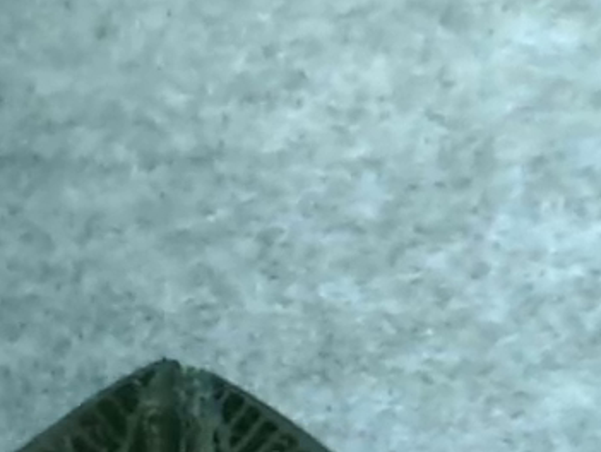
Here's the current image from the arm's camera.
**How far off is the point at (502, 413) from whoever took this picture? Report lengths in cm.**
The distance from the camera to the point at (502, 413) is 12.0 cm.

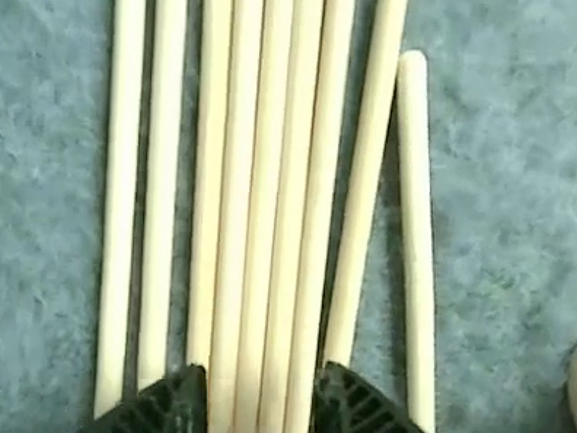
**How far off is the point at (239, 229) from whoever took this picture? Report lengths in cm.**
The distance from the camera to the point at (239, 229) is 13.6 cm.

